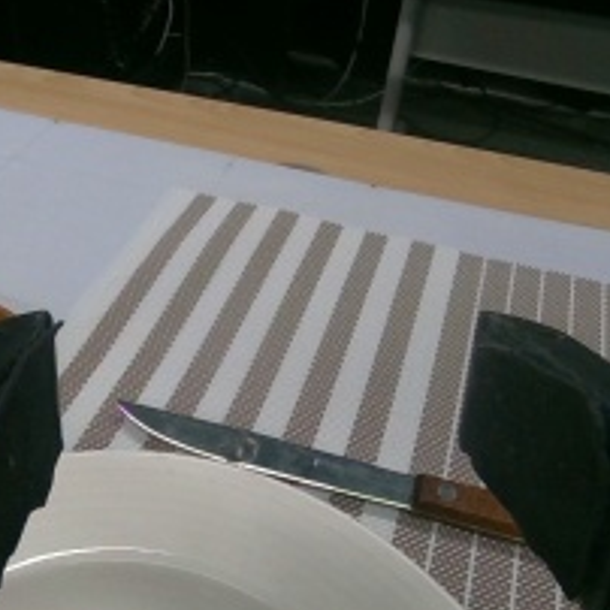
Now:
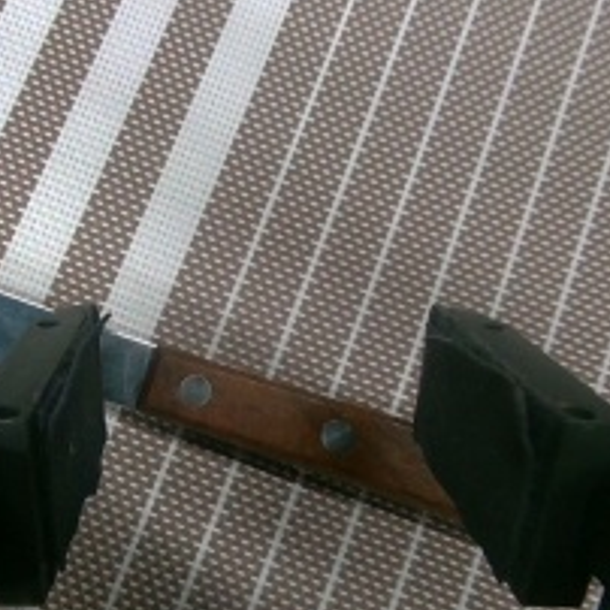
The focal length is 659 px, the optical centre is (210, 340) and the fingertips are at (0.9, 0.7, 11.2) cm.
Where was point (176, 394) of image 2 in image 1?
[436, 493]
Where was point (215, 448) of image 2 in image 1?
[460, 532]
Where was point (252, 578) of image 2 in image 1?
out of view
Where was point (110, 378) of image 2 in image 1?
[392, 491]
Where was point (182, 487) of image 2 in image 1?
[445, 560]
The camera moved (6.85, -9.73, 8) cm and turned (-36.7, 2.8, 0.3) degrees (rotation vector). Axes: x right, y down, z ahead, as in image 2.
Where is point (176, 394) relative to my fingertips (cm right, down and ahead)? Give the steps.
Same point in image 1: (436, 493)
Lens distortion: small
Without the rotation = (436, 493) rotated by (36.7, -2.8, -0.3) degrees = (412, 51)
Parallax in y = 51 - 394 = -343 px
Pixels from centre = 51 - 340 = -289 px
Depth = (focal length × move down - pixels from centre × move ahead) / parallax = (659 × (-9.73) - (-289) × 8) / (-343) = (-6412.07 - (-2312)) / (-343) = -4100.07 / (-343) = 12.0 cm
Right of the camera = (x - centre x) × depth / focal length = (176 - 210) × 12.0 / 659 = -0.6 cm
Down from the camera = (y - centre y) × depth / focal length = (394 - 340) × 12.0 / 659 = 1.0 cm
Offset = (right, down, depth) - fingertips = (-0.6, 1.0, 12.0) - (0.9, 0.7, 11.2) = (-1.5, 0.3, 0.8) cm
If I closed now, would that point be between the fingertips? maybe
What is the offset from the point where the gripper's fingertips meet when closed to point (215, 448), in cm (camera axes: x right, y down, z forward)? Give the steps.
Same point in image 1: (460, 532)
Lens distortion: small
Without the rotation = (460, 532) rotated by (36.7, -2.8, -0.3) degrees = (429, 93)
Parallax in y = 93 - 448 = -355 px
Pixels from centre = 93 - 340 = -247 px
Depth = (focal length × move down - pixels from centre × move ahead) / parallax = (659 × (-9.73) - (-247) × 8) / (-355) = (-6412.07 - (-1976)) / (-355) = -4436.07 / (-355) = 12.5 cm
Right of the camera = (x - centre x) × depth / focal length = (215 - 210) × 12.5 / 659 = 0.1 cm
Down from the camera = (y - centre y) × depth / focal length = (448 - 340) × 12.5 / 659 = 2.0 cm
Offset = (right, down, depth) - fingertips = (0.1, 2.0, 12.5) - (0.9, 0.7, 11.2) = (-0.8, 1.3, 1.3) cm
If I closed now, would that point be between the fingertips? maybe
